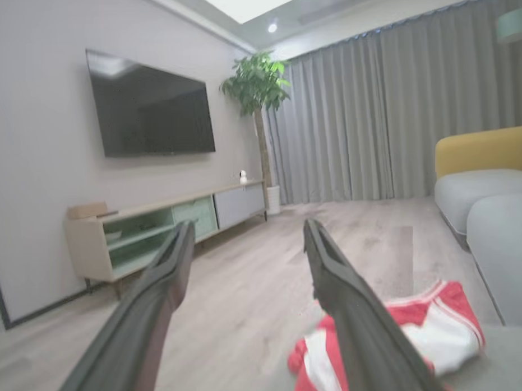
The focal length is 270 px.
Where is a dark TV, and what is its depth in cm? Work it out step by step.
Position in the image: (151, 101)
Endpoints: (148, 66), (153, 153)
Apparent span = √((153 − 148)² + (153 − 66)²) = 87 px
True span ≈ 69.7 cm
Depth = focal length × true span / apparent span = 270 × 69.7 / 87 = 216.3 cm
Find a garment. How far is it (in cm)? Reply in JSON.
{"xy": [433, 315], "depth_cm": 38.5}
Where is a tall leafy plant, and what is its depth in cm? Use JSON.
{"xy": [253, 87], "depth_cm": 310.4}
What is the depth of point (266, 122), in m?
4.044
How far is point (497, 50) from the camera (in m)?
2.743
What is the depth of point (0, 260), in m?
1.448
